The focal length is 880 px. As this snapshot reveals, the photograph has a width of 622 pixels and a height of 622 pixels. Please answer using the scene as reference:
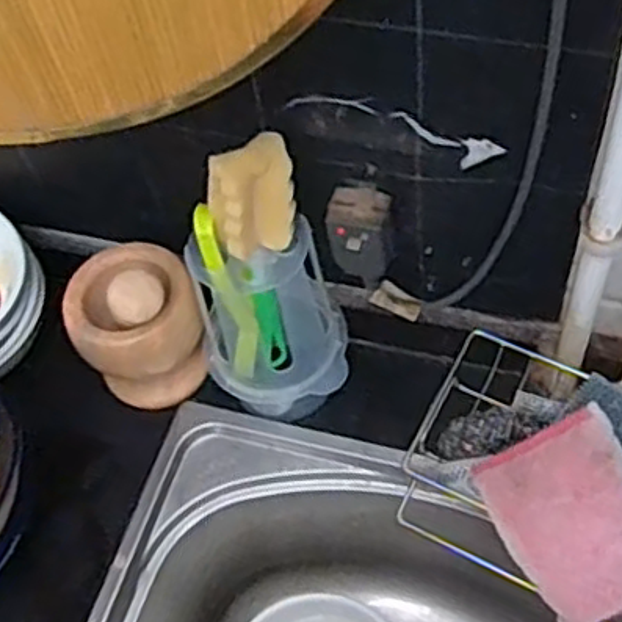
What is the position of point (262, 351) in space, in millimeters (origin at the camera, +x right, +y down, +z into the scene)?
(-36, 30, 666)

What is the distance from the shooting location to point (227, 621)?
30.85 inches

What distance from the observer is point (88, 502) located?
71.7 centimetres

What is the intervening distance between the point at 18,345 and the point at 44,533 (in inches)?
6.04

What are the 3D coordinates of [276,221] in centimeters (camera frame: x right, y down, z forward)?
(-2.2, -5.9, 58.4)

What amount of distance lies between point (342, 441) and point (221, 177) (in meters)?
0.27

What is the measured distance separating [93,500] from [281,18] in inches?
18.11

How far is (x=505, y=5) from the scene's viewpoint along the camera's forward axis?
464mm

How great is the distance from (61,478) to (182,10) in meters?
0.45

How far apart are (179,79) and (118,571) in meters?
0.41

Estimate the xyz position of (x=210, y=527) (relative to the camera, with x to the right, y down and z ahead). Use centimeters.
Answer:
(-7.9, 17.2, 71.3)

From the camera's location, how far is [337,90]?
55.2 centimetres

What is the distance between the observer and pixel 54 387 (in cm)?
74.8

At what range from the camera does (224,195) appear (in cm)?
55.2

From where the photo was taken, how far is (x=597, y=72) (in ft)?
1.55

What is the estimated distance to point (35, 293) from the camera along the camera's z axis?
2.447 feet

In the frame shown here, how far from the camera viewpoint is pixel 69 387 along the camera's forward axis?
75.0 cm

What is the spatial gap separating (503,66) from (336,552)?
0.47 meters
